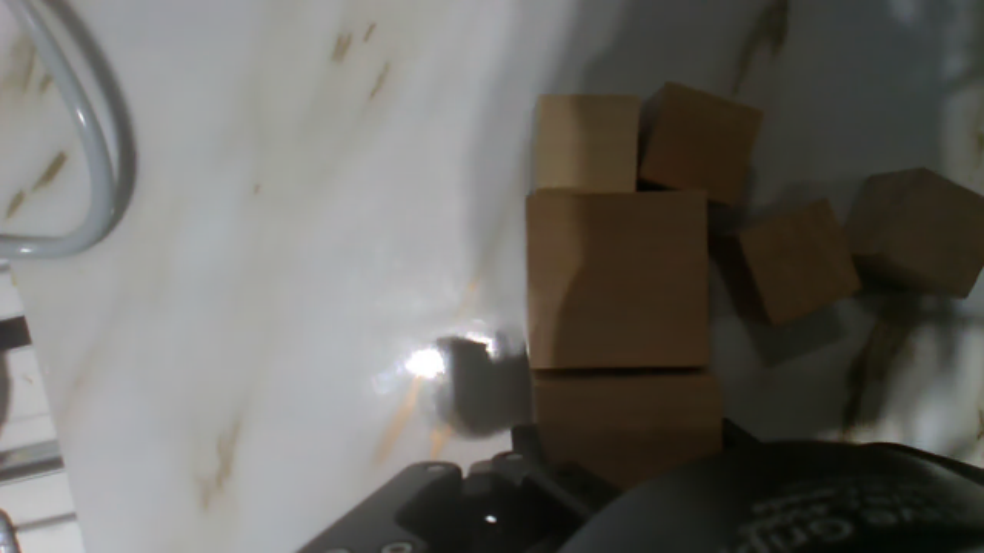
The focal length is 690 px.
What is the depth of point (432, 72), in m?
0.236
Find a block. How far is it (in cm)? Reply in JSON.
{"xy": [617, 245], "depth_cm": 19.0}
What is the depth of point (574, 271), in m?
0.190
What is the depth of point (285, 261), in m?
0.240
